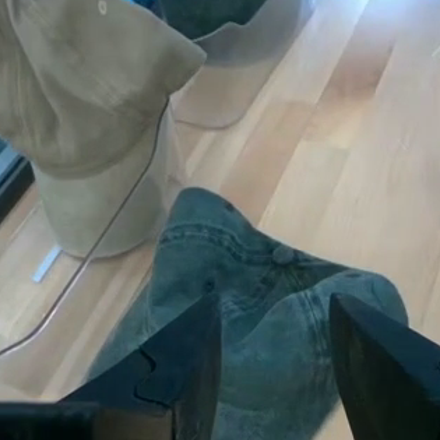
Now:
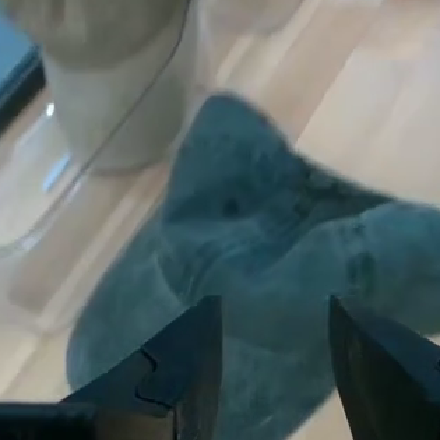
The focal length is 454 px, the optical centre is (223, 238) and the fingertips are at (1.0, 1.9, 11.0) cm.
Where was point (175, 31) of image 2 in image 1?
[150, 142]
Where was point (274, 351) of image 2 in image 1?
[255, 411]
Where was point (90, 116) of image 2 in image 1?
[78, 215]
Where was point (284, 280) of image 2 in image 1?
[258, 347]
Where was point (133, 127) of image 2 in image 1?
[119, 223]
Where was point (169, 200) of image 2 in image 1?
[155, 286]
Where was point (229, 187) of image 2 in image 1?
[205, 270]
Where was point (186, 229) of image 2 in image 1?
[171, 311]
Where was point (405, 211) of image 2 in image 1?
[354, 279]
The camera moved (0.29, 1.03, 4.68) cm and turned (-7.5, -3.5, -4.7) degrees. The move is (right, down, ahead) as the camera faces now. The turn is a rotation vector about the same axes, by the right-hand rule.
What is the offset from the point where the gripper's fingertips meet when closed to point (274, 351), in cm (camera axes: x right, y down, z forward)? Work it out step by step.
Match in image 1: (255, 411)
Lens distortion: small
Corrected for the turn = (255, 411) rotated by (7.5, 3.5, 4.7) degrees = (270, 350)
Shift in x = 270 - 274 = -4 px, too small to triangulate
Depth: about 22.3 cm
Right of the camera = (x - centre x) * depth / focal length = (274 - 223) * 22.3 / 454 = 2.5 cm
Down from the camera = (y - centre y) * depth / focal length = (351 - 238) * 22.3 / 454 = 5.6 cm
Offset = (right, down, depth) - fingertips = (2.5, 5.6, 22.3) - (1.0, 1.9, 11.0) = (1.5, 3.7, 11.3) cm
Between the fingers? no
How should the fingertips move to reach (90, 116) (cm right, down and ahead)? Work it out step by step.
Match in image 1: (78, 215)
Lens distortion: small
Corrected for the turn = (78, 215) rotated by (7.5, 3.5, 4.7) degrees = (111, 145)
Shift in y = 145 - 116 = 29 px
Pixels from centre = 145 - 238 = -93 px
Depth = (focal length * move down - pixels from centre * move ahead) / shift = (454 * 1.03 - (-93) * 4.68) / 29 = (467.62 - (-435.24)) / 29 = 902.86 / 29 = 31.1 cm
Right of the camera = (x - centre x) * depth / focal length = (90 - 223) * 31.1 / 454 = -9.1 cm
Down from the camera = (y - centre y) * depth / focal length = (116 - 238) * 31.1 / 454 = -8.4 cm
Offset = (right, down, depth) - fingertips = (-9.1, -8.4, 31.1) - (1.0, 1.9, 11.0) = (-10.1, -10.3, 20.1) cm
Between the fingers? no
